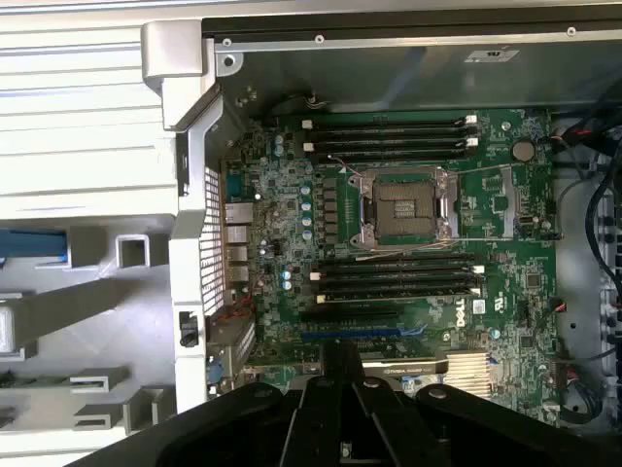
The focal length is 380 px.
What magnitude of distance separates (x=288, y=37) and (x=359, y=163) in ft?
0.55

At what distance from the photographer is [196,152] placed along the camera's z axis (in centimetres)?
22.2

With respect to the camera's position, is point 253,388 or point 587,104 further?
point 587,104

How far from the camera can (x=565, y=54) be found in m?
0.23

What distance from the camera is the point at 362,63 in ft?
0.78

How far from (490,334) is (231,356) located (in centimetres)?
24.9

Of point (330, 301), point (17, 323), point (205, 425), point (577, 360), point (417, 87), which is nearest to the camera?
point (205, 425)

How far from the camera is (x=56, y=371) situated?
0.37m

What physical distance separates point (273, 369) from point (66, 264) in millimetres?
214

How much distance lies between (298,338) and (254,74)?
0.765 feet

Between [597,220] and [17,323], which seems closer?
[17,323]

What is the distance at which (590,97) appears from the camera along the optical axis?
1.100 feet

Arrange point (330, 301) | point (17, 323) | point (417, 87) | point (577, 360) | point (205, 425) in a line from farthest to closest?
point (577, 360), point (330, 301), point (417, 87), point (17, 323), point (205, 425)

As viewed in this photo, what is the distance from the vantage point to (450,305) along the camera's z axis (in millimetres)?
362

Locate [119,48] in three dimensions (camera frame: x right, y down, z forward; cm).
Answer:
(-18.8, -18.6, 37.1)

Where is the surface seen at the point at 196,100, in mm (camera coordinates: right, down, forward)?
(-62, -75, 209)

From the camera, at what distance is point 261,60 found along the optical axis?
22.1 centimetres

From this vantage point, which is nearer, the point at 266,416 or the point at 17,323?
the point at 266,416

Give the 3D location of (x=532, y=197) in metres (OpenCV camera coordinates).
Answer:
(0.210, -0.038, 0.359)

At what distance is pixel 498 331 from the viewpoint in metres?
0.36

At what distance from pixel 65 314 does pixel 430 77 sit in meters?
0.33

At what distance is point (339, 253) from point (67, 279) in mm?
265

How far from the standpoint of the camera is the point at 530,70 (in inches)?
10.55
